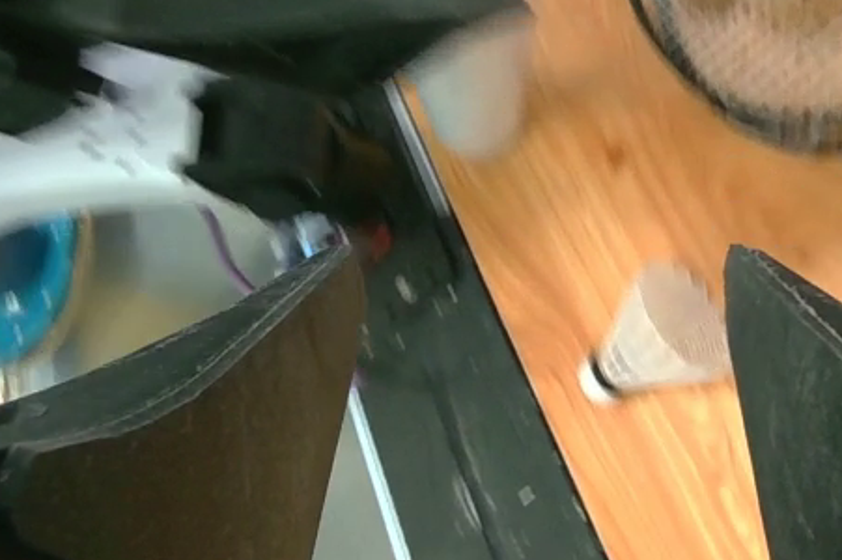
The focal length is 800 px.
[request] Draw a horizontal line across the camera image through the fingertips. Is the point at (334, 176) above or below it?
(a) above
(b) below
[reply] a
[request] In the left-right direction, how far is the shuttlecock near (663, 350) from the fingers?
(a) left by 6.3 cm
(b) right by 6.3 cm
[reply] b
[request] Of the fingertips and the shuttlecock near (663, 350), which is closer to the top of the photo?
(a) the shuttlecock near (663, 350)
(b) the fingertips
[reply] b
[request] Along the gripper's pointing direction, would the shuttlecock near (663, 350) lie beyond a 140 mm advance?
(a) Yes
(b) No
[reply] b
